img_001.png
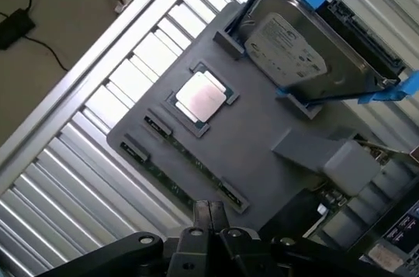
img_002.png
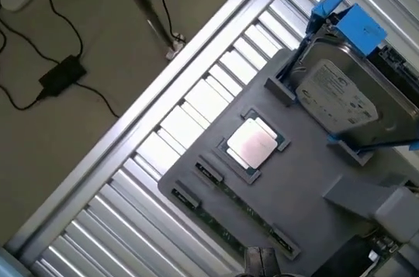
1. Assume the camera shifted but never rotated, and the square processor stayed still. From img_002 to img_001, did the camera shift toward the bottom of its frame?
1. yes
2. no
1. yes
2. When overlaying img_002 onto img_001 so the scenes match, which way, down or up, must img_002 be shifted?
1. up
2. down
1. up
